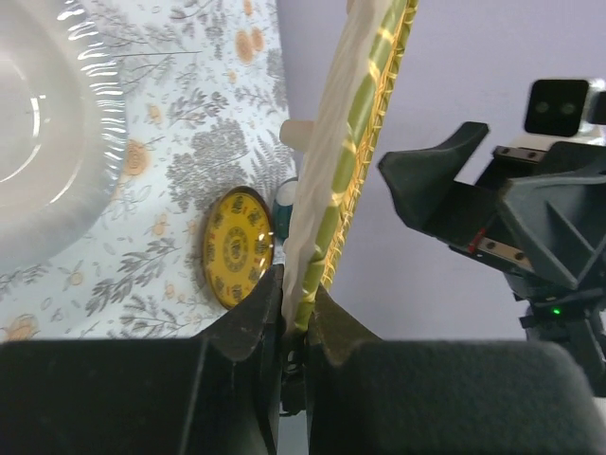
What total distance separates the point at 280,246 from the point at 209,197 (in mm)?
154

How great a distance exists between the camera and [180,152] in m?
0.368

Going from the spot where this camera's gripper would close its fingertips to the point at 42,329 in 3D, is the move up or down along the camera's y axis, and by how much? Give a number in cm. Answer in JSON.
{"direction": "down", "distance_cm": 4.8}

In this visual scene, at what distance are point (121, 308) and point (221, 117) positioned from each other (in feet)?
0.777

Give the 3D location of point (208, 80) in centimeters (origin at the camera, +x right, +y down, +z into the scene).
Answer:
(-9.5, -16.5, 40.5)

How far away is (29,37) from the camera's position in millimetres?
217

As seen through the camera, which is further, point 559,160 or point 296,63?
point 296,63

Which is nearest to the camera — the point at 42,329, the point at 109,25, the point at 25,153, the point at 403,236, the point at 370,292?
the point at 25,153

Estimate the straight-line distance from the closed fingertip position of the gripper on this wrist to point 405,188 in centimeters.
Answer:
14.2

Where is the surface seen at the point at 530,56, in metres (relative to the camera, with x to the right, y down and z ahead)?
(0.313, -0.232, 0.489)

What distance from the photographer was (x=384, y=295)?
702mm

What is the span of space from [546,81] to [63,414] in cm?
35.1

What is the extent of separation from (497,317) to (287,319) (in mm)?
642

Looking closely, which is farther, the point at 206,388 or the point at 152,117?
the point at 152,117

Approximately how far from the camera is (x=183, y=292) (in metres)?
0.375

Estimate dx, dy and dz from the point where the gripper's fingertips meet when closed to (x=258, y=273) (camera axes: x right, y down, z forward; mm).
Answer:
(-48, 39, 350)

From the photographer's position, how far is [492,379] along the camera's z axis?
0.031m

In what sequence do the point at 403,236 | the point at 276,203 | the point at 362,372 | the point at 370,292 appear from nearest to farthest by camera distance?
the point at 362,372
the point at 276,203
the point at 403,236
the point at 370,292

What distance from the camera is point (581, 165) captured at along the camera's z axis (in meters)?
0.234

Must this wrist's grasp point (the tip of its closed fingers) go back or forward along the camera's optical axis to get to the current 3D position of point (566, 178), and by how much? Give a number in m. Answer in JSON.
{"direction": "forward", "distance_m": 0.040}

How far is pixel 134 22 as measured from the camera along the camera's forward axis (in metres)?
0.312

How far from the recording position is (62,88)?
235mm

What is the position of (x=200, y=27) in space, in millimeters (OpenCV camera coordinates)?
(-101, -214, 389)

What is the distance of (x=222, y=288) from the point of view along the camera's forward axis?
0.426m

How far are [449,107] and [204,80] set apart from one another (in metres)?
0.360

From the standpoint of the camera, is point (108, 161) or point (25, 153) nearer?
point (25, 153)

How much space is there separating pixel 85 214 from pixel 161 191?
0.111 meters
